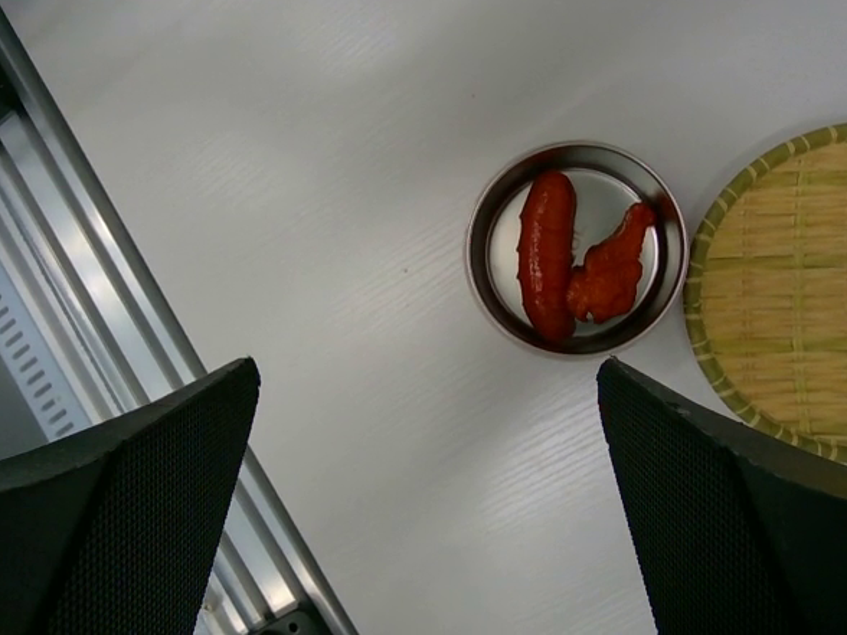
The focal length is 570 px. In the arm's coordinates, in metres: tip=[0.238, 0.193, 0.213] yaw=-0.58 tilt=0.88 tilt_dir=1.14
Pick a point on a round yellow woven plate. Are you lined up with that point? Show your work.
Round yellow woven plate: pixel (791, 290)
Going straight down, the gripper lands at: (483, 326)
Offset right in the picture ≈ 0.170 m
Offset up in the picture ≈ 0.023 m
Picture right, in the arm's axes = (cos(yaw), sin(yaw)) = (cos(-0.58), sin(-0.58)) = (0.836, -0.548)
Picture up, in the arm's axes = (-sin(yaw), cos(yaw)) = (0.548, 0.836)
Move = offset right × picture right + offset up × picture up = 0.170 × (0.836, -0.548) + 0.023 × (0.548, 0.836) = (0.155, -0.074) m
Target = tip + move = (0.238, 0.193) + (0.155, -0.074) = (0.393, 0.119) m
Distance to move = √(0.155² + (-0.074)²) = 0.172 m
Lined up (within 0.02 m)? 0.172 ≥ 0.02, so no
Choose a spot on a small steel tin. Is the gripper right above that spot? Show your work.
Small steel tin: pixel (608, 177)
Going straight down, the gripper lands at: (483, 326)
Offset right in the picture ≈ 0.071 m
Offset up in the picture ≈ 0.086 m
Picture right, in the arm's axes = (cos(yaw), sin(yaw)) = (cos(-0.58), sin(-0.58)) = (0.836, -0.548)
Picture up, in the arm's axes = (-sin(yaw), cos(yaw)) = (0.548, 0.836)
Move = offset right × picture right + offset up × picture up = 0.071 × (0.836, -0.548) + 0.086 × (0.548, 0.836) = (0.106, 0.033) m
Target = tip + move = (0.238, 0.193) + (0.106, 0.033) = (0.344, 0.226) m
Distance to move = √(0.106² + 0.033²) = 0.111 m
Lined up (within 0.02 m)? 0.111 ≥ 0.02, so no
